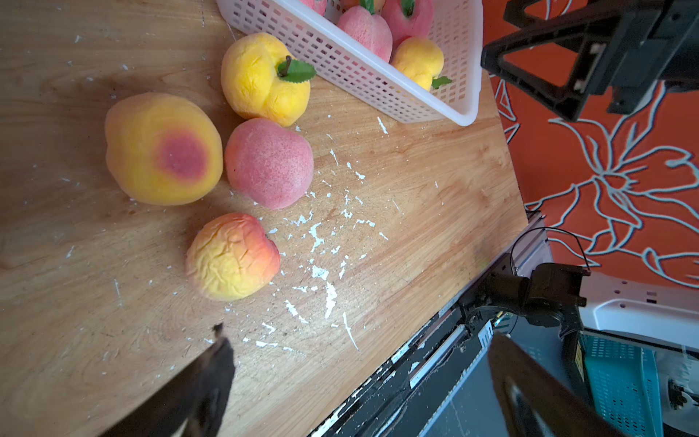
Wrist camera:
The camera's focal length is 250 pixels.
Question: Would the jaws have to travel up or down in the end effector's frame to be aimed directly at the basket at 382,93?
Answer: In the tool frame, the vertical direction toward the basket at 382,93 is up.

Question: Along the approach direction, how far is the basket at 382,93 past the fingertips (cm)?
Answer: About 27.8 cm, forward only.

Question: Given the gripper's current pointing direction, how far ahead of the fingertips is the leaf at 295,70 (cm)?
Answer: That'd be 18.8 cm.

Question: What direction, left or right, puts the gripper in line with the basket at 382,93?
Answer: Right, as far as I can tell.

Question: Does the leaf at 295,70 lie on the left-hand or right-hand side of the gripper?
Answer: Easy: left.

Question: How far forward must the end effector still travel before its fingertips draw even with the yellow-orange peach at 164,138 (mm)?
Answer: 105 mm or so.

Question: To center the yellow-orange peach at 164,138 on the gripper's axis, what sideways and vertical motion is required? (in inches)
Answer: Go 5.0 in to the left and 2.1 in up.

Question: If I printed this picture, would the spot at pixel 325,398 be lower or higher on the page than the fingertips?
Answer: The spot at pixel 325,398 is lower in the picture.

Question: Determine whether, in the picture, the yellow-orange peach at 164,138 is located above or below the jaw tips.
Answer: The yellow-orange peach at 164,138 appears above the jaw tips in the picture.

